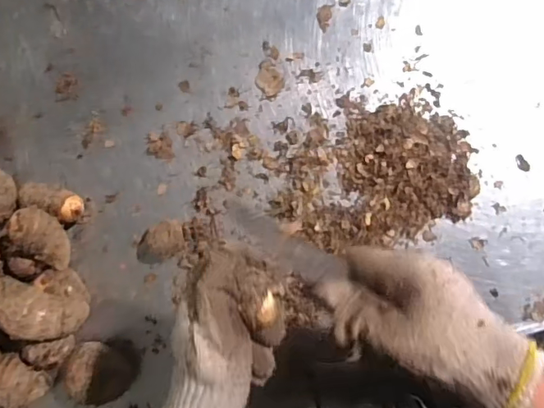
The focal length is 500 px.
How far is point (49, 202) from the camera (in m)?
0.520
